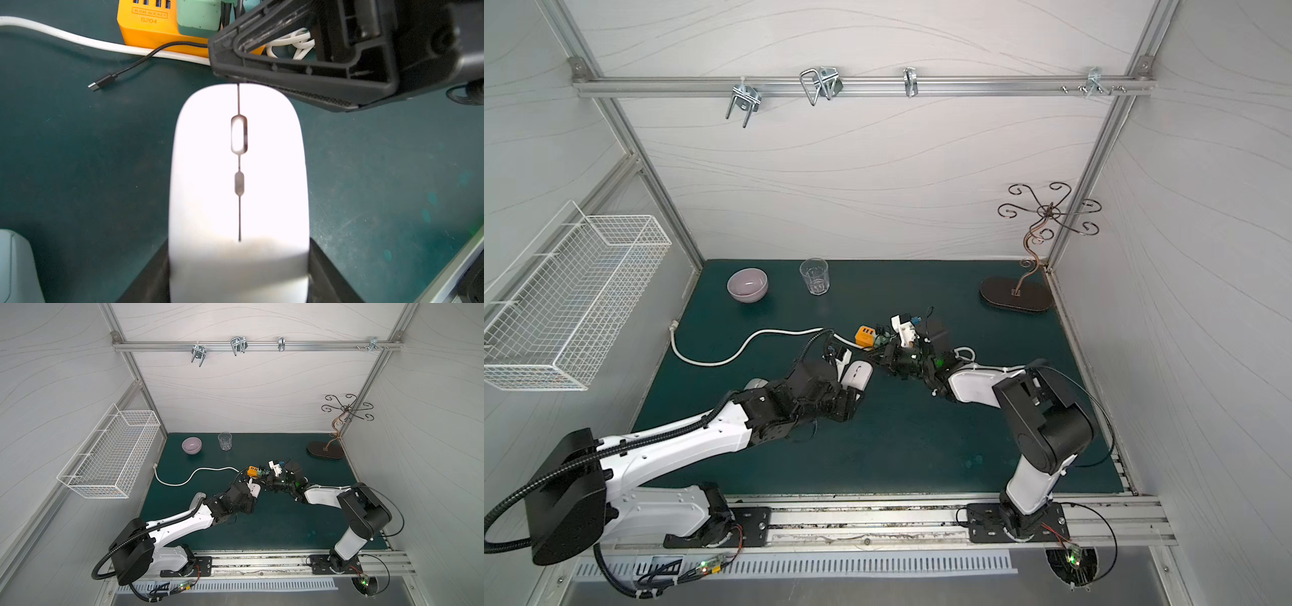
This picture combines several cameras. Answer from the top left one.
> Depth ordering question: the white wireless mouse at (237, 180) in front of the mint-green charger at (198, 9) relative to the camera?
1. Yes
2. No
1. Yes
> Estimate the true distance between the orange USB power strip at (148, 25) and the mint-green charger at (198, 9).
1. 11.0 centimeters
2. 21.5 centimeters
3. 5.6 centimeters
3. 5.6 centimeters
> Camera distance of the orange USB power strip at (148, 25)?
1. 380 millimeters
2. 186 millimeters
2. 186 millimeters
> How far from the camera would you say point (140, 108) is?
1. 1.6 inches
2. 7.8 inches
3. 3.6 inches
2. 7.8 inches
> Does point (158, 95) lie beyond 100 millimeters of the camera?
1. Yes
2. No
1. Yes
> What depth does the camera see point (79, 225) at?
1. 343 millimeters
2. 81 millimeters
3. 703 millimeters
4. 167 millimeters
4. 167 millimeters
